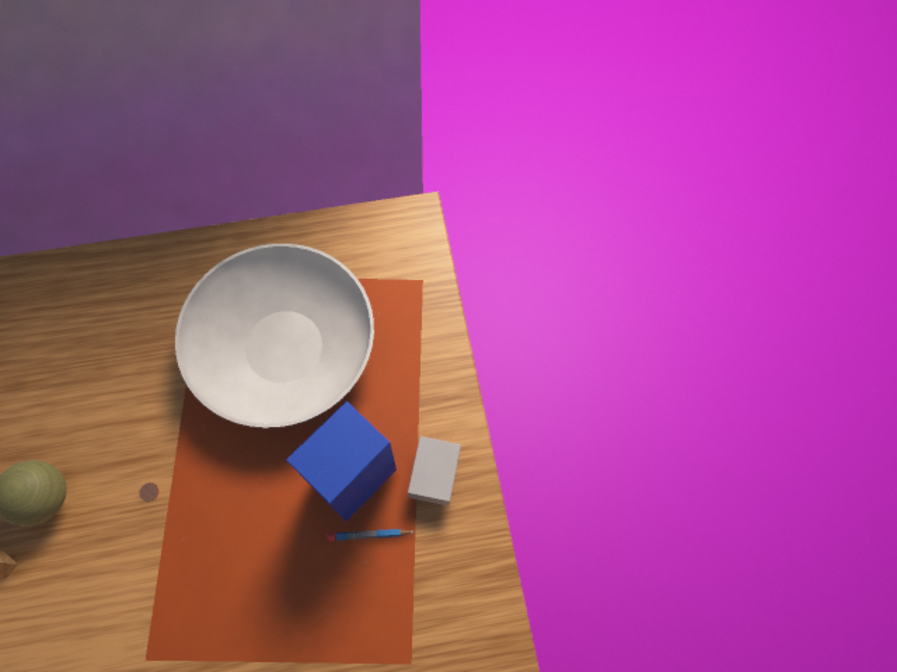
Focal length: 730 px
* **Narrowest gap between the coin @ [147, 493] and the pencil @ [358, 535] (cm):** 18 centimetres
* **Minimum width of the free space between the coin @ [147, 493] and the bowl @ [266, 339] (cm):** 10 centimetres
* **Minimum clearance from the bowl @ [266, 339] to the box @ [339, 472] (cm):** 3 centimetres
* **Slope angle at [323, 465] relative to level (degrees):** 0 deg
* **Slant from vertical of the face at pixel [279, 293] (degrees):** 61 deg
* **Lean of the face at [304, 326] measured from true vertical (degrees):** 89 deg
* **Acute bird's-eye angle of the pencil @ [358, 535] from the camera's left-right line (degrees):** 3 deg
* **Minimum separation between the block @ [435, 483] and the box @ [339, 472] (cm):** 2 centimetres
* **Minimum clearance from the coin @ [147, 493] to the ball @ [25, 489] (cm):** 7 centimetres
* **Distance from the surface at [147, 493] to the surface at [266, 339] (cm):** 20 centimetres
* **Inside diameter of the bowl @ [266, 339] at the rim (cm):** 20 centimetres
